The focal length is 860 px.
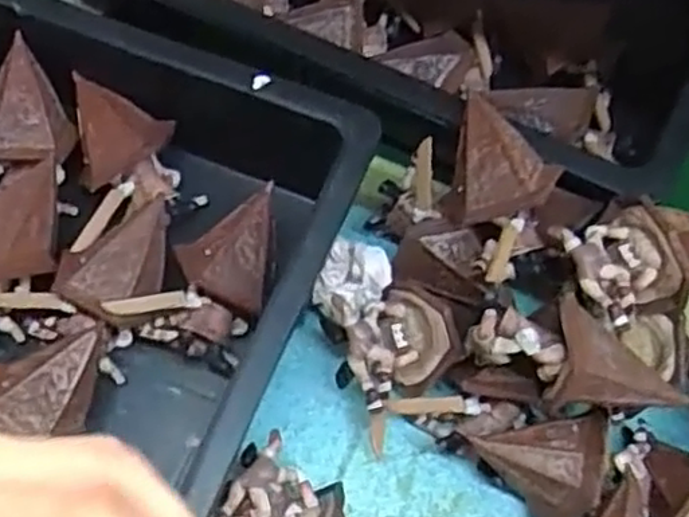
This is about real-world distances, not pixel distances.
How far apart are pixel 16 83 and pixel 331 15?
203 millimetres

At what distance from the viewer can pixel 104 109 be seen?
1.673ft

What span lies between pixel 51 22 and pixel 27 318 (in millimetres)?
171

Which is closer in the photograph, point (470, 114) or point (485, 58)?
point (470, 114)

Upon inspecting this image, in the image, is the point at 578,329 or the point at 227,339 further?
the point at 227,339

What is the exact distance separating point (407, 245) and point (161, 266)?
0.138 m

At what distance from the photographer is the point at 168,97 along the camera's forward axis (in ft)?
1.692

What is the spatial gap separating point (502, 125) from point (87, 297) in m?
0.242

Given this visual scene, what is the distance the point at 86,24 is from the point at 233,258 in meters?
0.159

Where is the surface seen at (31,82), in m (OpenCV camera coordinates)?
(-0.184, -0.104, 0.498)

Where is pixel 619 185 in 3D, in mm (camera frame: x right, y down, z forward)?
(152, -40, 482)

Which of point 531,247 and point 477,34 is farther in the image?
point 477,34

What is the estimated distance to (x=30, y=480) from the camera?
21.8 cm

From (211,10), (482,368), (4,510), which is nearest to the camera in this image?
(4,510)

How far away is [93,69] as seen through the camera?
1.663 ft

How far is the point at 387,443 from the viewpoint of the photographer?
0.494 meters

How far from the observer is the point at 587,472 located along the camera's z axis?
17.13 inches

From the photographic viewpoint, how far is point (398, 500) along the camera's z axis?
48.2cm

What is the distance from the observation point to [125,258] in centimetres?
46.8

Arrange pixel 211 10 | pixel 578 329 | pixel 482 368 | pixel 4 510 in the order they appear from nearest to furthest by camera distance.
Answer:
pixel 4 510 → pixel 578 329 → pixel 482 368 → pixel 211 10

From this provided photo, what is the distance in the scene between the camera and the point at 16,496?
0.697 ft

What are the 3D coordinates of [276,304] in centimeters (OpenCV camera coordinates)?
(-3.4, 2.3, 42.8)

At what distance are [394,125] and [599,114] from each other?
5.43 inches
